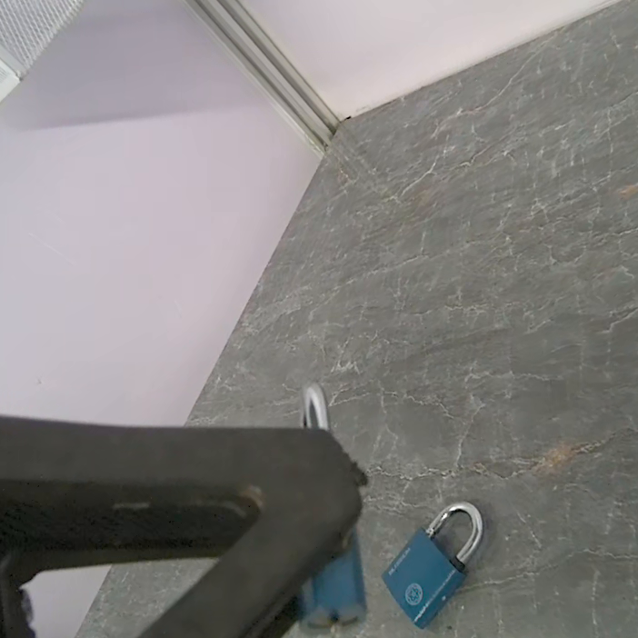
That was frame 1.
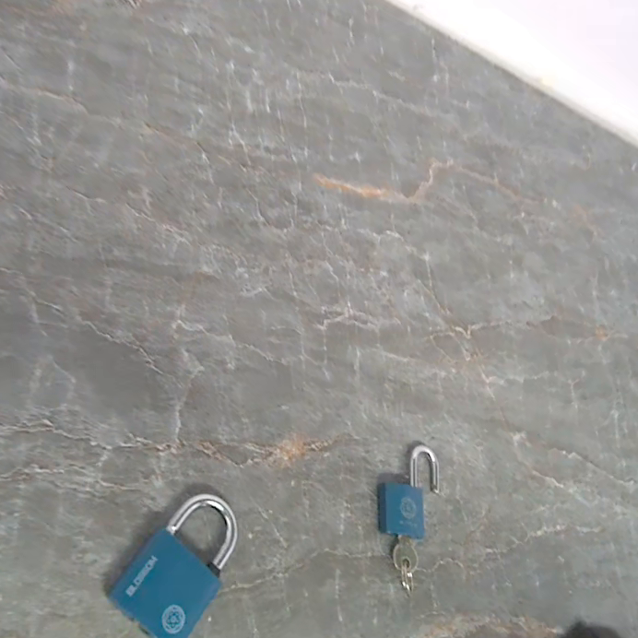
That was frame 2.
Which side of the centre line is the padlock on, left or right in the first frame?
right
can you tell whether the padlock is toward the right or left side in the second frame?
left
